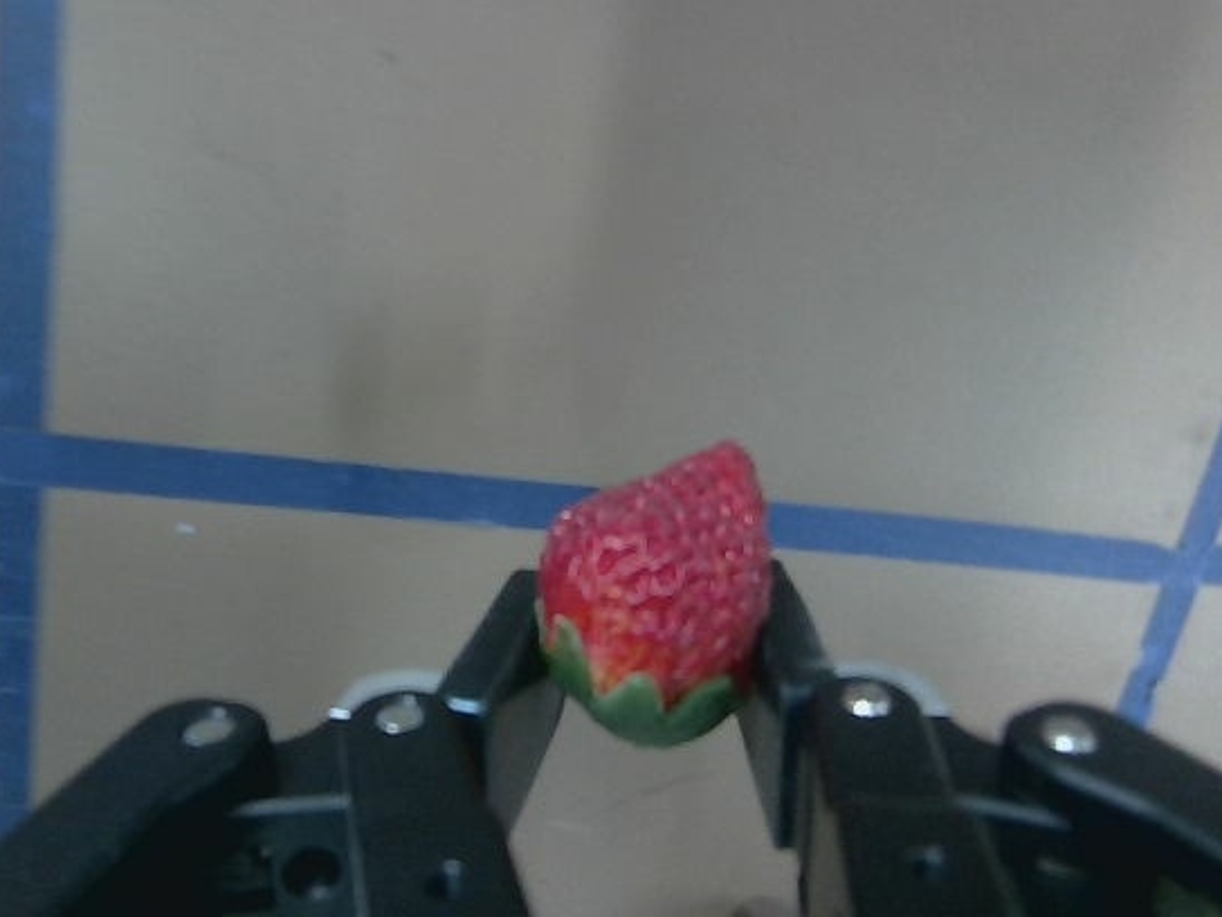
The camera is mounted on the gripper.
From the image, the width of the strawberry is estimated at 3 cm.
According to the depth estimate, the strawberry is 13 cm from the camera.
